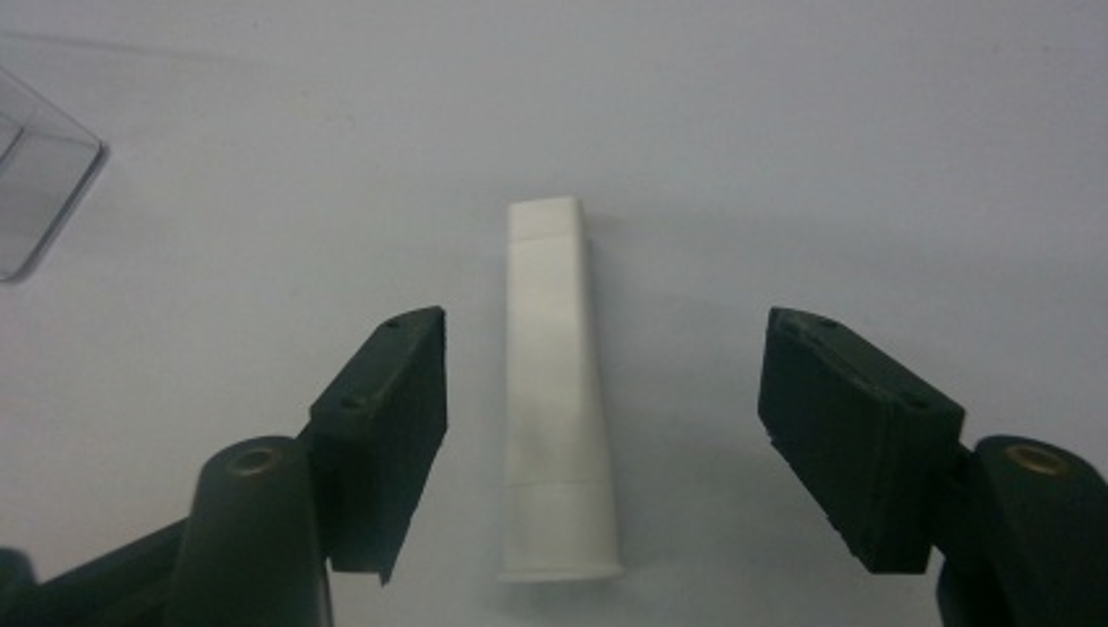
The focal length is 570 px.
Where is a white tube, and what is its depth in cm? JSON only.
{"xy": [560, 502], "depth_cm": 11.8}
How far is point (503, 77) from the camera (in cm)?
18.9
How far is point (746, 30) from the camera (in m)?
0.178
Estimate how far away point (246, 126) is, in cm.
20.2
